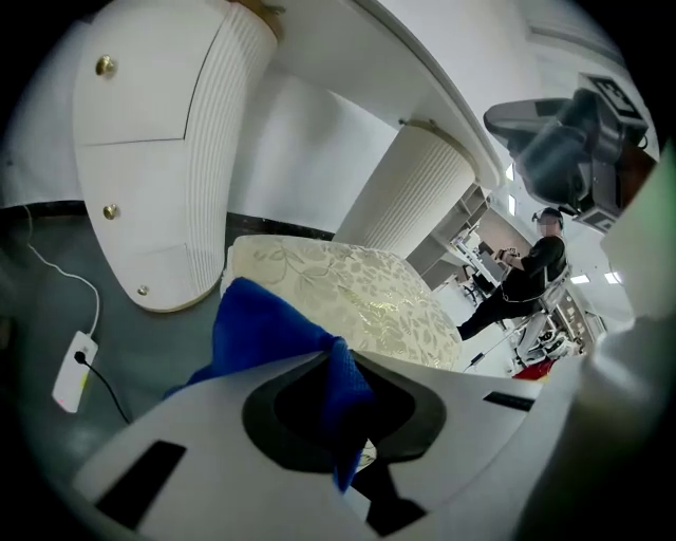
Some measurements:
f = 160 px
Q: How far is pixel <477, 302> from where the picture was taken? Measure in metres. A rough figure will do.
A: 2.99 metres
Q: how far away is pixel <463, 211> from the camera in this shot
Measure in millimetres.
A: 1216 millimetres
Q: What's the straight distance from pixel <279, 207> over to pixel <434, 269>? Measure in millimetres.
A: 1514 millimetres
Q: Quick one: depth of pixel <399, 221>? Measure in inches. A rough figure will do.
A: 18 inches
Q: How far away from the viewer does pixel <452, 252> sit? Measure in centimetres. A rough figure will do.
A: 104 centimetres
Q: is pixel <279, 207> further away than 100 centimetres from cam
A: Nope
